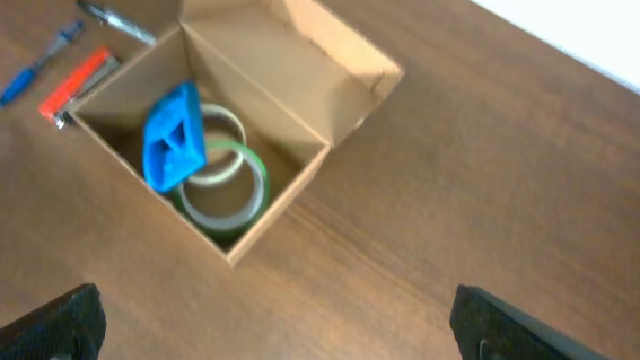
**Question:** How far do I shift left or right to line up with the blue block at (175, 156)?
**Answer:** Left by 9.7 centimeters

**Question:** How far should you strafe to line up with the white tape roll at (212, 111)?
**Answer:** Left by 8.1 centimeters

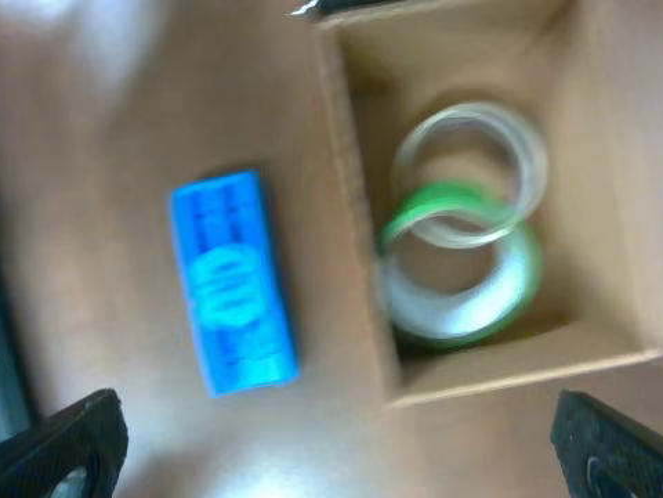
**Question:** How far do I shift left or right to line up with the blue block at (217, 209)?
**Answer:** Left by 8.6 centimeters

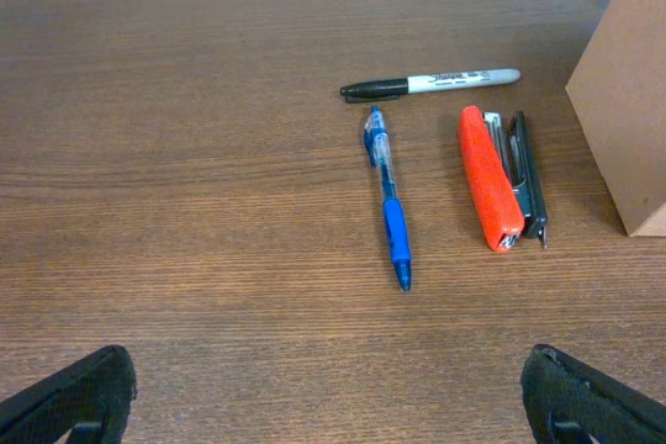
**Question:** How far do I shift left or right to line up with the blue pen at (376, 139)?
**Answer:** Right by 3.0 centimeters

